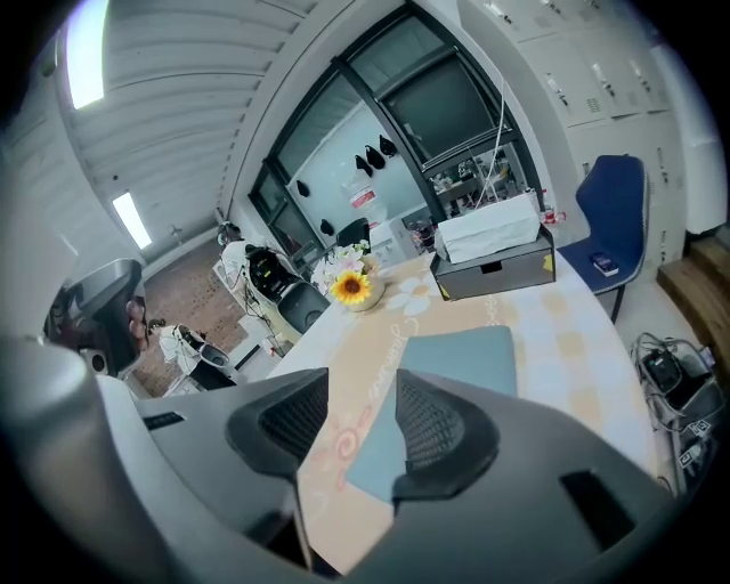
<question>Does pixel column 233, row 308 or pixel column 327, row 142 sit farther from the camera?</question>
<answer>pixel column 233, row 308</answer>
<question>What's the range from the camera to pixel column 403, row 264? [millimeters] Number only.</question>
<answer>635</answer>
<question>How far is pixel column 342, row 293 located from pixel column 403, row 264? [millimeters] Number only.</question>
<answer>303</answer>
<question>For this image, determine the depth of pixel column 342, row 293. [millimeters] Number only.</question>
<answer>433</answer>
